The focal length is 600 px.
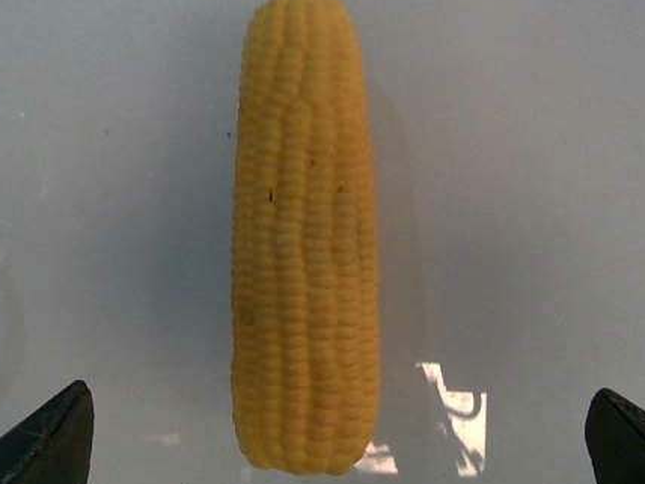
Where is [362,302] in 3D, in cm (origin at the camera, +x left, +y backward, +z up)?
(-1.2, -18.3, -1.9)

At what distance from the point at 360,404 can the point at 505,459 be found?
0.08 metres

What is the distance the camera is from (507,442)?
22.4 centimetres

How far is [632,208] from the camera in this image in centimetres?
22.4

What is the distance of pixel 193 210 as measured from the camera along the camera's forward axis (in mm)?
237

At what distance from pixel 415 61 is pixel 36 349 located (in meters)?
0.19

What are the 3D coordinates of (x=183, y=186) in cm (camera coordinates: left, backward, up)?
(5.6, -23.8, 2.2)

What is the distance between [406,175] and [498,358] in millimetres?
76

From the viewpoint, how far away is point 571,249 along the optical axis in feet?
0.74

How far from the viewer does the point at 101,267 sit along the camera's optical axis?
0.785ft

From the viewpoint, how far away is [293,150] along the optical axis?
0.18 meters

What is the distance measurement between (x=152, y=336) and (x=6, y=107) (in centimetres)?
11.2

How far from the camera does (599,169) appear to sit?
0.23m

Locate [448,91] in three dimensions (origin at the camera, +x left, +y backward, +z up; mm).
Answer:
(-47, -229, 56)

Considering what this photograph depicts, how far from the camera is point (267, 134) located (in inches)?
7.20

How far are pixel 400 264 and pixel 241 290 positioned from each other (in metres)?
0.07

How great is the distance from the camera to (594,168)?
0.23m

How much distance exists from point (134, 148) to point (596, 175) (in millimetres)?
176
